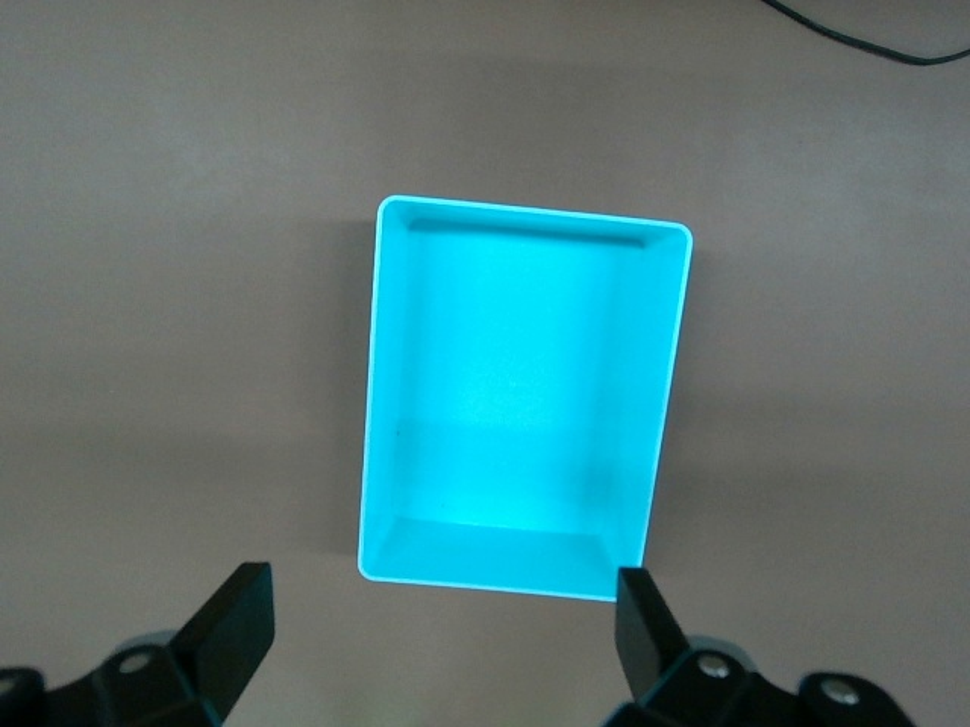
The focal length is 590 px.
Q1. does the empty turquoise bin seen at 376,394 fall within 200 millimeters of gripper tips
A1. No.

